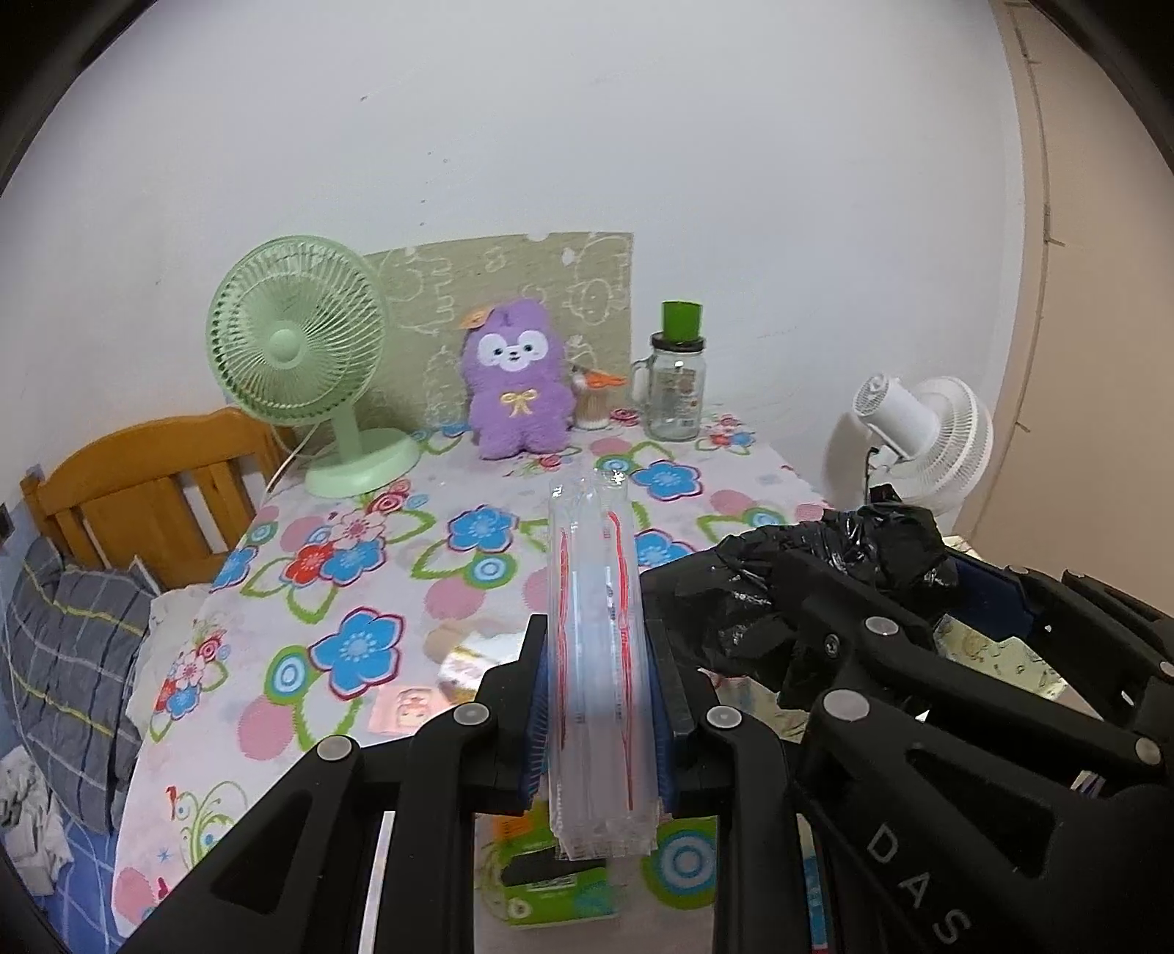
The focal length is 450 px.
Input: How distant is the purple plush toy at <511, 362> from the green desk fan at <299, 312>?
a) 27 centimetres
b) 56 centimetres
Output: a)
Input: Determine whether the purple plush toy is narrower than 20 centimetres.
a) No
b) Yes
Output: b)
